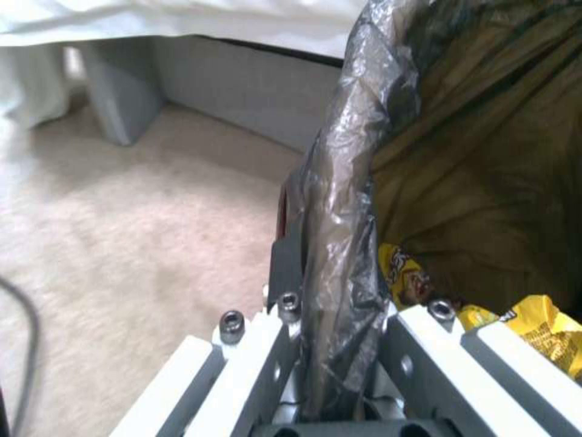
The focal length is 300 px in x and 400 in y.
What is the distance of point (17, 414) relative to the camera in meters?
0.36

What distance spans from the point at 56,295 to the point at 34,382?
96 mm

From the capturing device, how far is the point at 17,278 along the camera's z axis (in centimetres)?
44.0

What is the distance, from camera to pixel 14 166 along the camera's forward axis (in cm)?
54.7

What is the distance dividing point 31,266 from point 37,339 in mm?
102

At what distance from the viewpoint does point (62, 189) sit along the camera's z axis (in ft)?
1.76

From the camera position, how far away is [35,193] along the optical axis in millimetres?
521

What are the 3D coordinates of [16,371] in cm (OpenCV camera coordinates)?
(-35.5, 14.6, 38.0)

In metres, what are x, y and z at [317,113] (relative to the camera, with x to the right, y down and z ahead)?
(0.054, -0.156, 0.571)

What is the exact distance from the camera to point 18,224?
19.12 inches

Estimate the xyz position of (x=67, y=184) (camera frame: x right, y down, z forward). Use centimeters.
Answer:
(-41.1, -5.1, 54.2)

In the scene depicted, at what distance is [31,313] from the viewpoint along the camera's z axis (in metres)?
0.42

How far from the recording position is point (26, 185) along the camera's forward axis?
20.78 inches

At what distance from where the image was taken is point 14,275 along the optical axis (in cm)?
44.2
